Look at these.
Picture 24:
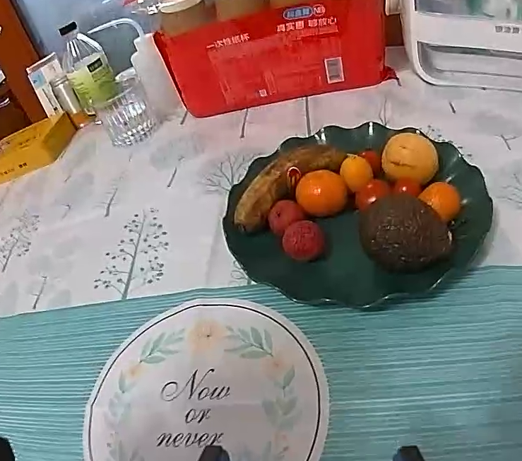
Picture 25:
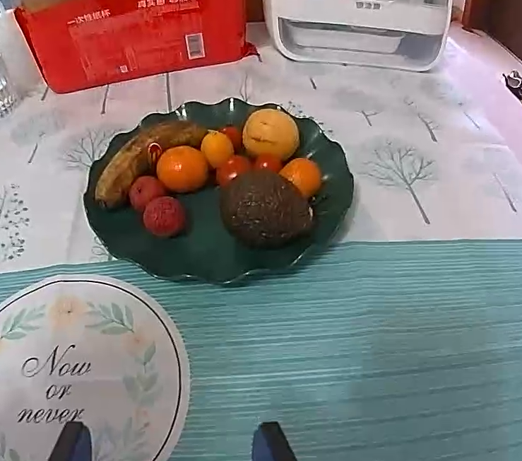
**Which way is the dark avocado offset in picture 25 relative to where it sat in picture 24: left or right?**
Left.

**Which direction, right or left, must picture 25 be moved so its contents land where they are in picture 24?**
Right.

